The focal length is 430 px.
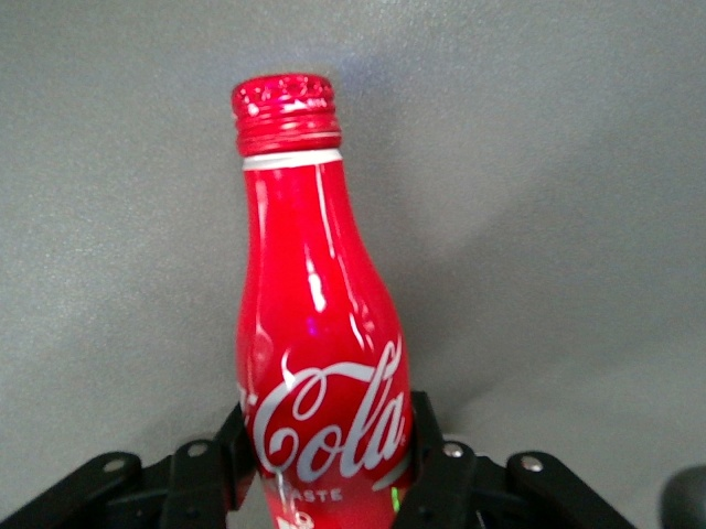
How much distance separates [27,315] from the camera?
0.147 meters

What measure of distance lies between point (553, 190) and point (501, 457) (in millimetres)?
105

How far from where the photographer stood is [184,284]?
0.147 metres

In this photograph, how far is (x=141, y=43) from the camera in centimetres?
13.0

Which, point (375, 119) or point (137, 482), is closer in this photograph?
point (137, 482)

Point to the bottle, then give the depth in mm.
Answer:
[313,330], 105 mm

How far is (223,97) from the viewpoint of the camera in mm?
134

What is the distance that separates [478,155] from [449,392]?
0.286 feet

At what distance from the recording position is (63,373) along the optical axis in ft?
0.499

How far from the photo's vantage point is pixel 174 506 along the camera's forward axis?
0.256 ft

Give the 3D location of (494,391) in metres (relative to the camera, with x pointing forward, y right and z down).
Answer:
(0.161, 0.052, 0.048)

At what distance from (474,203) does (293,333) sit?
0.257 feet

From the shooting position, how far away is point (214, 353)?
15.3cm

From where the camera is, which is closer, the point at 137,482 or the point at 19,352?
the point at 137,482

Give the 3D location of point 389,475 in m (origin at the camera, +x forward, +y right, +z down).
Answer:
(0.117, 0.009, 0.058)

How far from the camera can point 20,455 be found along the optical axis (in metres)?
0.159

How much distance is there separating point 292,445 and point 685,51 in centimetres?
17.2

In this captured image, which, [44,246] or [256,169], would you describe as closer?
[256,169]
